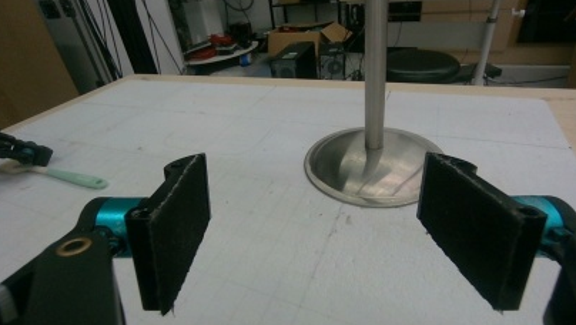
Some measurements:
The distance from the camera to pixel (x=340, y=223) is ten inches.
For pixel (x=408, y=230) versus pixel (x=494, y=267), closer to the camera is pixel (x=494, y=267).
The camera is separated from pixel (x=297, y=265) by nine inches.
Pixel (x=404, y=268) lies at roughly nine inches from the camera.
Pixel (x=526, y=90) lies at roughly seventeen inches from the camera.
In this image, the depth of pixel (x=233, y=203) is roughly twelve inches.
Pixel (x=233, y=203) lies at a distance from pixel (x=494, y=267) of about ten inches.
